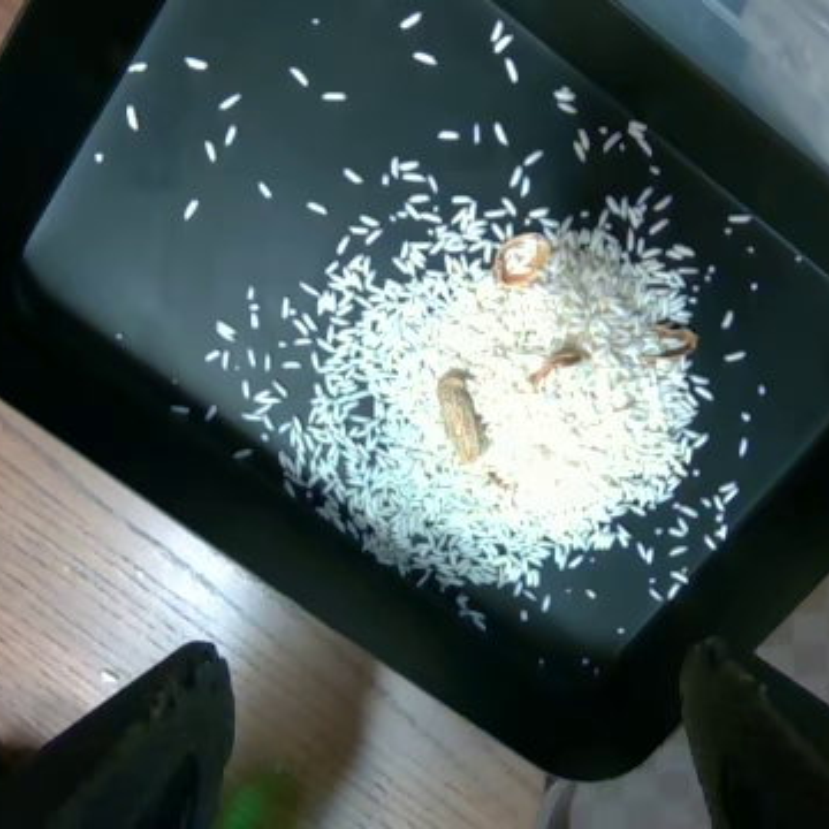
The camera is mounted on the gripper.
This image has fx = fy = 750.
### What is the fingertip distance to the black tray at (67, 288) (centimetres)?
About 21.2 centimeters

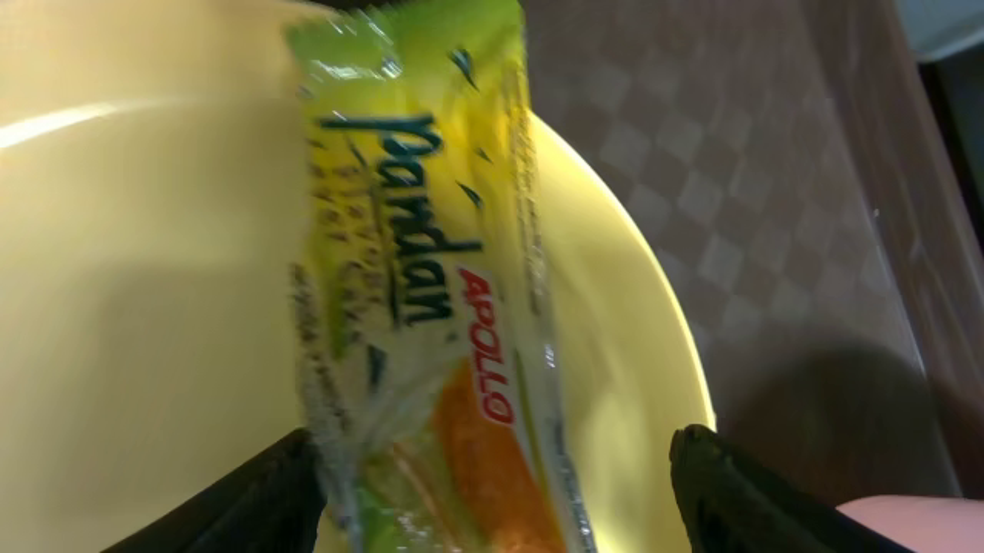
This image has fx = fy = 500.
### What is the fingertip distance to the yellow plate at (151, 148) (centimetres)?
About 8.8 centimeters

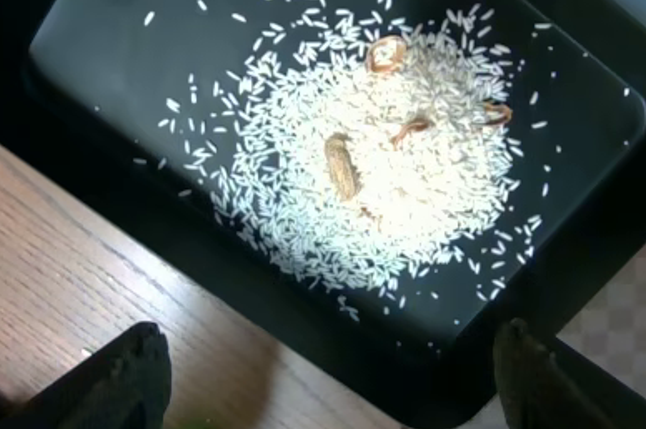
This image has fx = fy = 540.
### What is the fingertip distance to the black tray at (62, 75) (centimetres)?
About 21.1 centimeters

